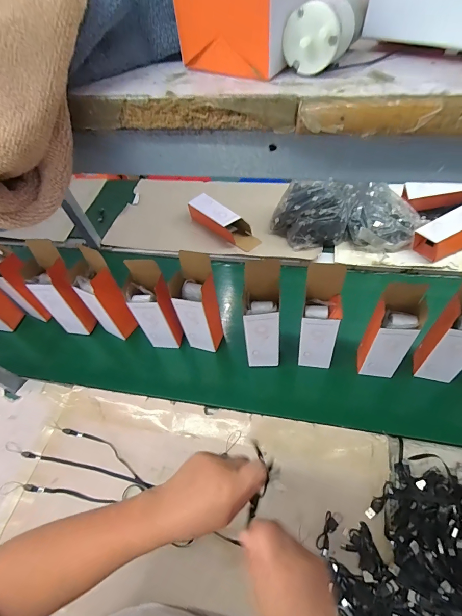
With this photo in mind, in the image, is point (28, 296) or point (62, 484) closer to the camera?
point (62, 484)

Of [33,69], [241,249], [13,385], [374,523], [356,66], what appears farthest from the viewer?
[241,249]

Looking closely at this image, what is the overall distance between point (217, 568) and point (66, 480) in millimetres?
313

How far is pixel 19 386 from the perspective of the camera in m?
0.711

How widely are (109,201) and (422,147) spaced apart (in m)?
1.042

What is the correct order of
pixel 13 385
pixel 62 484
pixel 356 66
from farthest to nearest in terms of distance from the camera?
pixel 13 385
pixel 62 484
pixel 356 66

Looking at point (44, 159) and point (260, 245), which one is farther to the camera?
point (260, 245)

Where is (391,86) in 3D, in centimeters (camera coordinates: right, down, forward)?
(7.4, -10.3, 15.1)

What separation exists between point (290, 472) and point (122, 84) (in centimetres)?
59.7

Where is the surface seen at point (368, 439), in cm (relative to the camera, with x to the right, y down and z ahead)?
(24.4, 23.3, 57.6)

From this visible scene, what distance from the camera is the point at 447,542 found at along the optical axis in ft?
1.525

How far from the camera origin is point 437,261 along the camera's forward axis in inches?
30.34

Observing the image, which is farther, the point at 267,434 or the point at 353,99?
the point at 267,434

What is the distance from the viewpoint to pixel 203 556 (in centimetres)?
51.2

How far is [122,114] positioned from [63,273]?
1.914 ft

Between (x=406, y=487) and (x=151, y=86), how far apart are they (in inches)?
24.86

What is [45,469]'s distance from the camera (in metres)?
0.610

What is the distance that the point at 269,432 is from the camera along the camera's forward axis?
604 millimetres

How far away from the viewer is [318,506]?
0.542m

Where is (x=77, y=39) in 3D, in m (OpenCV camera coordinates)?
(-0.076, -0.132, 0.160)

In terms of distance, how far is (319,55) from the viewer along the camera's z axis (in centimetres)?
15.6

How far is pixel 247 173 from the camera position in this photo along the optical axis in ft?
0.648

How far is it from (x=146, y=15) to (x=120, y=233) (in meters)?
0.879
